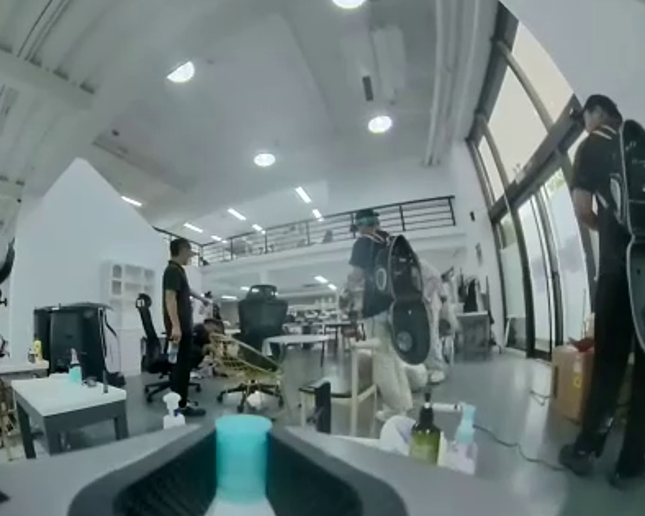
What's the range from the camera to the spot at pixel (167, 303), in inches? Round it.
64 in
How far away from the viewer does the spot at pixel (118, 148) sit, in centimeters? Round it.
489 cm
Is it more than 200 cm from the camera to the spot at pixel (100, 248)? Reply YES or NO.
YES
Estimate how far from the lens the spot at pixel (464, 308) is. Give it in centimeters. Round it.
488 cm
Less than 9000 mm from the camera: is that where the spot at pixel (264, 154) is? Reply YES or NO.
YES
